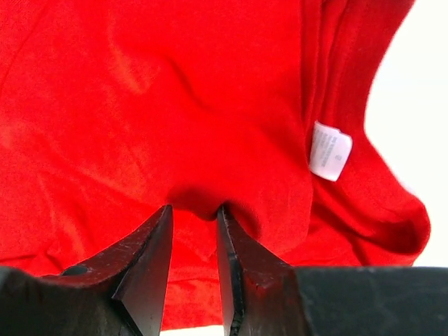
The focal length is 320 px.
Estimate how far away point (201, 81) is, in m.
0.157
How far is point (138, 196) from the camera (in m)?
0.178
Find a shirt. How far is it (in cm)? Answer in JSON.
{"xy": [142, 103], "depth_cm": 16.1}
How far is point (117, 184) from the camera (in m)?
0.178
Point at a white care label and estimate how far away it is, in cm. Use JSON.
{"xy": [329, 150], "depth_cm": 16.8}
